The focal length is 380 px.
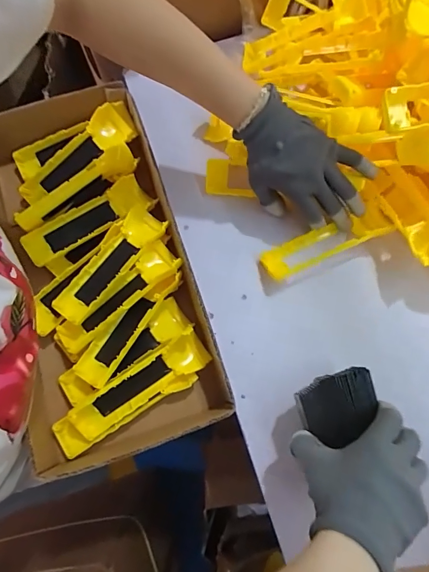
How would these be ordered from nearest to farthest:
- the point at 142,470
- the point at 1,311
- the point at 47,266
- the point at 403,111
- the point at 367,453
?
the point at 1,311, the point at 367,453, the point at 403,111, the point at 47,266, the point at 142,470

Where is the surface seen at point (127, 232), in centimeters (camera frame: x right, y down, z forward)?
(-10.8, -6.6, 47.4)

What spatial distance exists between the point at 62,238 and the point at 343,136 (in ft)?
1.190

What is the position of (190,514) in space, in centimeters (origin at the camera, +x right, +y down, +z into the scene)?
(-5.8, 55.3, 92.3)

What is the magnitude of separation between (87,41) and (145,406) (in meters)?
0.373

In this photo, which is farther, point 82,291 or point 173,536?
point 173,536

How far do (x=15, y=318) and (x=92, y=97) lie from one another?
33.7 centimetres

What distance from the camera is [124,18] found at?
337 millimetres

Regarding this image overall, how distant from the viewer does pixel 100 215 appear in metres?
0.504

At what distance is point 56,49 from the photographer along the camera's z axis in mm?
625

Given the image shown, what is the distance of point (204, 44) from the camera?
1.165ft

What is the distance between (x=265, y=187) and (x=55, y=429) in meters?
0.354

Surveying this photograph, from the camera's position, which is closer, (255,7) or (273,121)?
(273,121)

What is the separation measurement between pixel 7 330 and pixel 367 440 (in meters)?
0.306

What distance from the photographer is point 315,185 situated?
1.345ft

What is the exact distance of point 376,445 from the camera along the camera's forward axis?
320 mm

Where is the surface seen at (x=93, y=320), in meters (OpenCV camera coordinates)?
(-0.146, 0.042, 0.464)

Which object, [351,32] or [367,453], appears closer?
[367,453]

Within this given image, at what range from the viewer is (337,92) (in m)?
0.455

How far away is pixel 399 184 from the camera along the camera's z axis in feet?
1.494

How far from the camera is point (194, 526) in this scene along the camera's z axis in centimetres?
89.8

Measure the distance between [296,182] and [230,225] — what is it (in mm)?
108

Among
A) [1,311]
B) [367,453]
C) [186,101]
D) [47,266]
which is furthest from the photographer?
[186,101]
